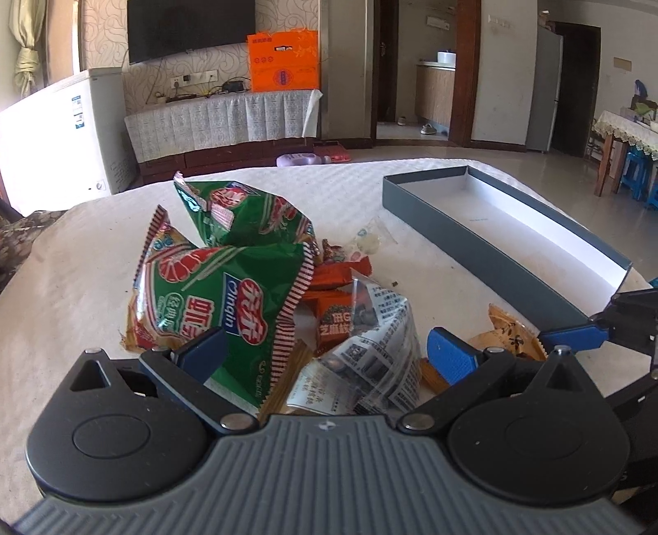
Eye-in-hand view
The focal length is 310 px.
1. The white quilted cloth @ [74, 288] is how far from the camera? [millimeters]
266mm.
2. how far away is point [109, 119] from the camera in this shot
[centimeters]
140.0cm.
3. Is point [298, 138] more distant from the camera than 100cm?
Yes.
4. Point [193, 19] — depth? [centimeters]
146.1cm.
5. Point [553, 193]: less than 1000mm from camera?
No.
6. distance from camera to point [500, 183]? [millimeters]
391mm.
